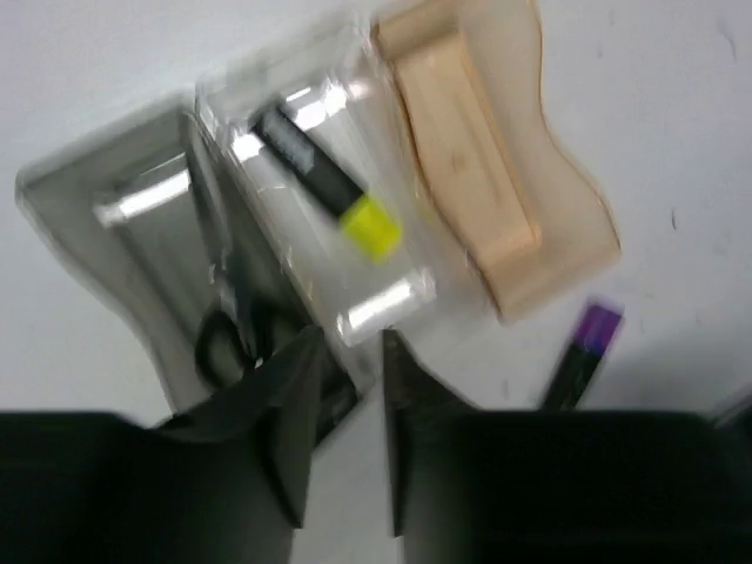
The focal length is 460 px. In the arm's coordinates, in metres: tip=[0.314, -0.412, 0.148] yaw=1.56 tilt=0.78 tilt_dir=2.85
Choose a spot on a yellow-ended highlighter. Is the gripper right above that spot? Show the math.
Yellow-ended highlighter: at (361, 217)
Where the gripper would land: (302, 284)
Error right in the image ≈ 0.032 m
Error up in the image ≈ 0.039 m
Image right, in the arm's axes = (cos(yaw), sin(yaw)) = (cos(1.56), sin(1.56)) = (0.011, 1.000)
Image up, in the arm's axes = (-sin(yaw), cos(yaw)) = (-1.000, 0.011)
Move = error right × image right + error up × image up = 0.032 × (0.011, 1.000) + 0.039 × (-1.000, 0.011) = (-0.039, 0.032) m
New position = tip + move = (0.314, -0.412) + (-0.039, 0.032) = (0.275, -0.380) m
Distance to move = √((-0.039)² + 0.032²) = 0.050 m
Lined up (within 0.02 m)? 0.050 ≥ 0.02, so no
